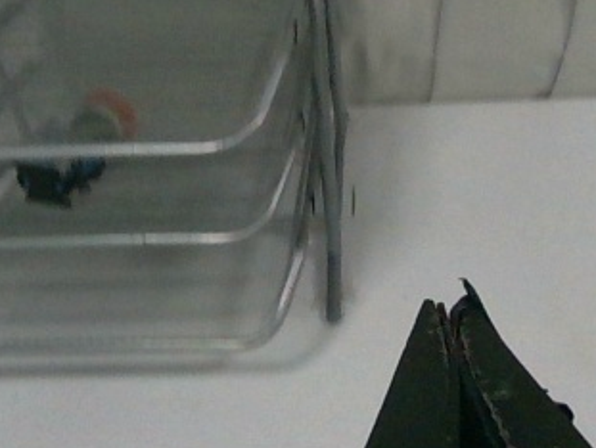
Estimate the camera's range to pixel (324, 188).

47.0 centimeters

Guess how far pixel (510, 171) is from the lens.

60.9 centimeters

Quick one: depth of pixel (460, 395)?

8.0 centimeters

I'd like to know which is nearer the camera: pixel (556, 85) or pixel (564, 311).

Pixel (564, 311)

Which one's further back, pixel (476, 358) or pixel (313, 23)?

Pixel (313, 23)

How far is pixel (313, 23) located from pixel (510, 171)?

25.9 centimeters

